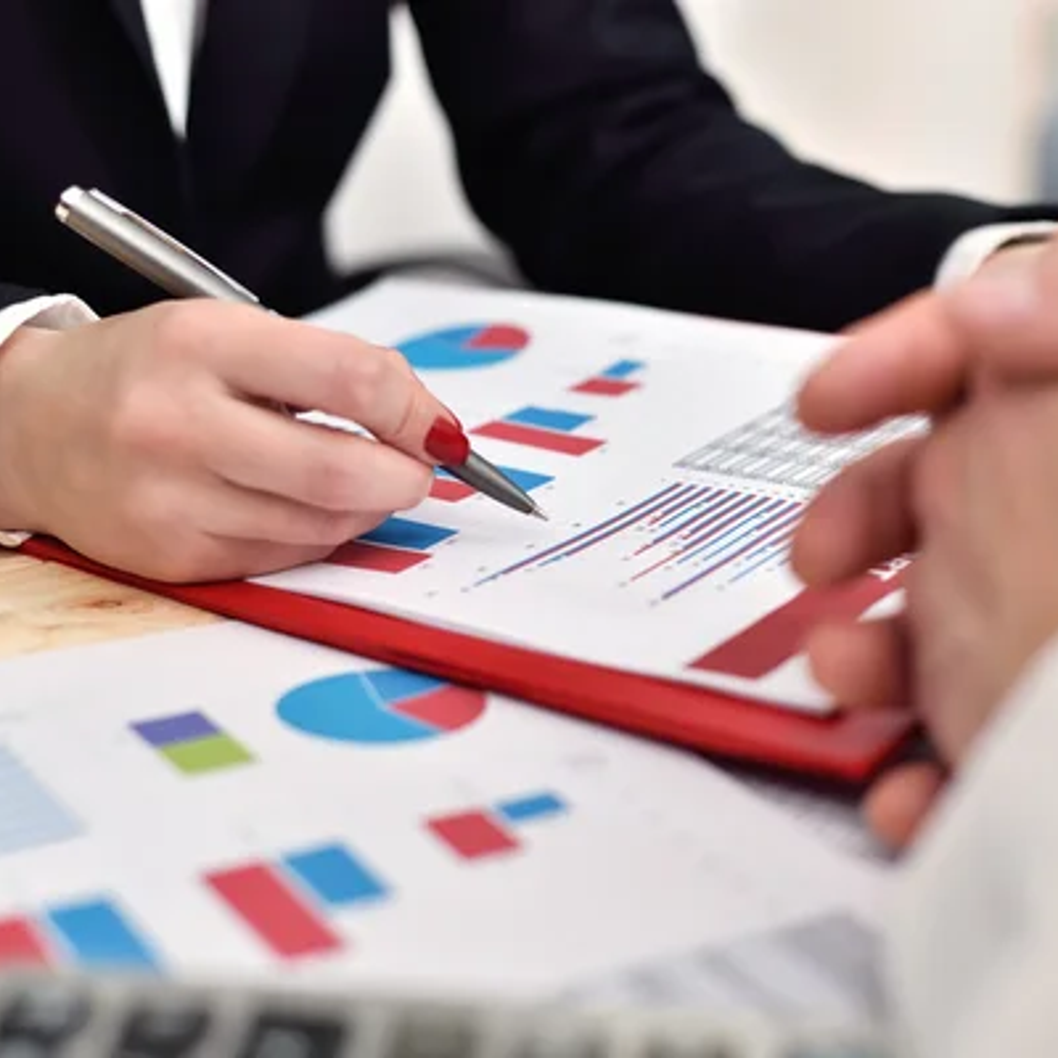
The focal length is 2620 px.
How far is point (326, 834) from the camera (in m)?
0.621
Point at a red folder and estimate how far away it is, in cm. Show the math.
Pixel: (554, 681)
Edges: (30, 554), (895, 752)
Size in the image = √((895 − 30)² + (752 − 554)²) = 887 px
True size ≈ 22.6 cm
Depth = focal length × true size / size in the image = 2620 × 22.6 / 887 = 66.8 cm
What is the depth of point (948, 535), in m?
0.609
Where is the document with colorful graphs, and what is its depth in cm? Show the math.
Pixel: (609, 488)
Edges: (318, 318), (895, 588)
Size in the image = √((895 − 318)² + (588 − 318)²) = 637 px
True size ≈ 19.1 cm
Depth = focal length × true size / size in the image = 2620 × 19.1 / 637 = 78.6 cm
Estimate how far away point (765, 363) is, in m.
0.904
